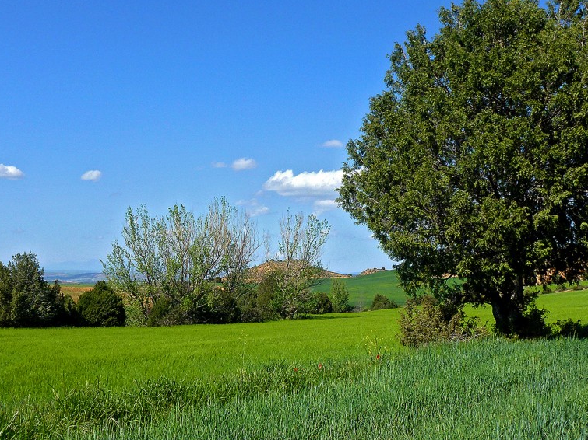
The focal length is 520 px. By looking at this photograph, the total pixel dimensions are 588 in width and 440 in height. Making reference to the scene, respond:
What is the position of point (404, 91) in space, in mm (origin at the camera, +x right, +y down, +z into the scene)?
(3592, -4159, 16711)

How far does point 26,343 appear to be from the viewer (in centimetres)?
2160

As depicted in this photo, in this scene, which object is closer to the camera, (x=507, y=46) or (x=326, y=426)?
(x=326, y=426)

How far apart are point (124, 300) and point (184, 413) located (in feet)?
114

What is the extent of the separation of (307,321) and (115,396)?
30.3 metres

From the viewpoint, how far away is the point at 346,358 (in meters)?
14.2

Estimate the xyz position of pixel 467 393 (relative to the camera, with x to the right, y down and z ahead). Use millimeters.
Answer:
(2783, 2791, 8000)

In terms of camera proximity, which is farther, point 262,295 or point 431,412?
point 262,295

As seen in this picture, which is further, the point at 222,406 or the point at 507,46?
the point at 507,46

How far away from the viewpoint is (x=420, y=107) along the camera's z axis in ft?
48.6

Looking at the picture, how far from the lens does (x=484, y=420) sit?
248 inches

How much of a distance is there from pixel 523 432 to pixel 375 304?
191 feet

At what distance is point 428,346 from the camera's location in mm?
14304

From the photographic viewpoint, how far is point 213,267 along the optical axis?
41.7 meters

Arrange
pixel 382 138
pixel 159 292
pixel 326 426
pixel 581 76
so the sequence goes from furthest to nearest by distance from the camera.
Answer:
1. pixel 159 292
2. pixel 382 138
3. pixel 581 76
4. pixel 326 426

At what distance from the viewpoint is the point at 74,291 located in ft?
149

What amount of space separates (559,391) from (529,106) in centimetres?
867

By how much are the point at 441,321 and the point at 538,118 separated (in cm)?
669

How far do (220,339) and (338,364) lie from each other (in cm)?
1240

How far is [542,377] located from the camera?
28.7ft

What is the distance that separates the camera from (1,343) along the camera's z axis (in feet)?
69.0

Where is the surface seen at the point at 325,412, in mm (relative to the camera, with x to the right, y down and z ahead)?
(446, 2683, 7062)

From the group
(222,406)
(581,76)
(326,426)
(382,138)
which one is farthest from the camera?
(382,138)
